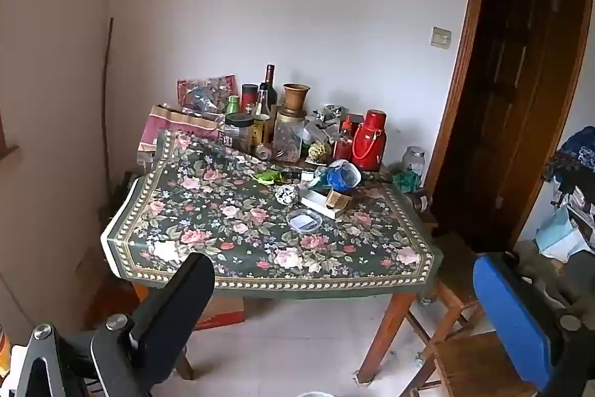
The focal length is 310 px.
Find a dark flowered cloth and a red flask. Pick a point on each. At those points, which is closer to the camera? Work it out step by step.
Dark flowered cloth: at (201, 201), depth ≈ 71.3 cm
Red flask: at (369, 137), depth ≈ 97.5 cm
Compare the depths: 71.3 < 97.5
Closer: dark flowered cloth
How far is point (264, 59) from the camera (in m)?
1.143
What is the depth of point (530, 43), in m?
1.640
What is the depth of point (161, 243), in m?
0.549
